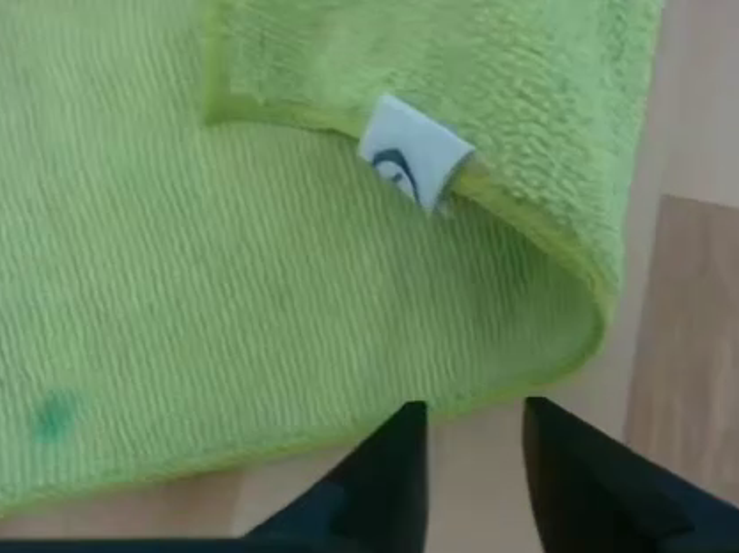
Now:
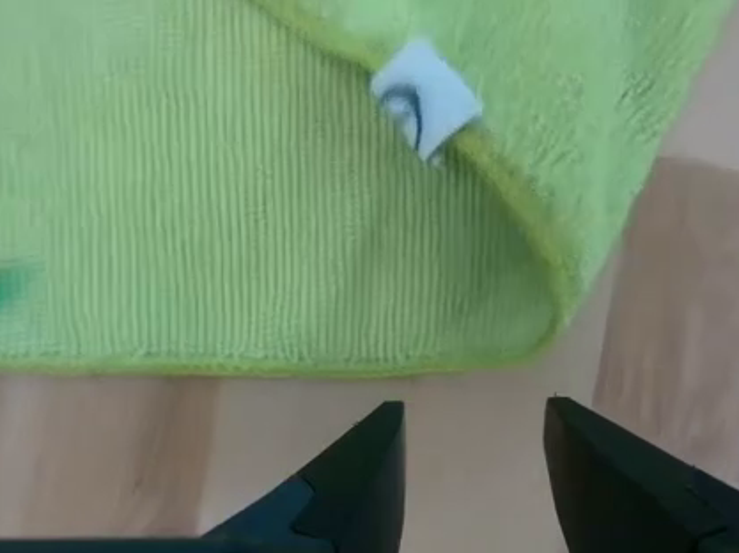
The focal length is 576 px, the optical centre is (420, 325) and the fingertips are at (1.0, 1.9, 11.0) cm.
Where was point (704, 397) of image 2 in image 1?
[737, 437]
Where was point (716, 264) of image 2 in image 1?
out of view
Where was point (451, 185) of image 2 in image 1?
[462, 229]
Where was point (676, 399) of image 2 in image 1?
[707, 438]
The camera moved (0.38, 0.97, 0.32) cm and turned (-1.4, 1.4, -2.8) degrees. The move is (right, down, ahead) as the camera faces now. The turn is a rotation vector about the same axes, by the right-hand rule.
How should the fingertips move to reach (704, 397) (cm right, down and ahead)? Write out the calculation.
Same point in image 1: (737, 437)
Lens distortion: small
With the camera's turn undone = (737, 437) rotated by (1.4, -1.4, 2.8) degrees = (712, 436)
Shift in y = 436 − 397 = 39 px
Pixels from centre = 436 − 325 = 111 px
Depth = (focal length × move down − pixels from centre × move ahead) ÷ shift = (576 × 0.97 − 111 × 0.32) ÷ 39 = (558.72 − 35.52) ÷ 39 = 523.2 ÷ 39 = 13.4 cm
Right of the camera = (x − centre x) × depth ÷ focal length = (704 − 420) × 13.4 ÷ 576 = 6.6 cm
Down from the camera = (y − centre y) × depth ÷ focal length = (397 − 325) × 13.4 ÷ 576 = 1.7 cm
Offset = (right, down, depth) − fingertips = (6.6, 1.7, 13.4) − (1.0, 1.9, 11.0) = (5.6, -0.2, 2.4) cm
Is that point where the fingertips would close? no
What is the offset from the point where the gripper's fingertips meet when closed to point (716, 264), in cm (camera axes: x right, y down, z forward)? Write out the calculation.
Same point in image 1: out of view, so can't triangulate
Estimated depth ≈ 14.0 cm
Right of the camera = (x − centre x) × depth ÷ focal length = (716 − 420) × 14.0 ÷ 576 = 7.2 cm
Down from the camera = (y − centre y) × depth ÷ focal length = (264 − 325) × 14.0 ÷ 576 = -1.5 cm
Offset = (right, down, depth) − fingertips = (7.2, -1.5, 14.0) − (1.0, 1.9, 11.0) = (6.2, -3.4, 3.0) cm
Is that point where the fingertips would close? no
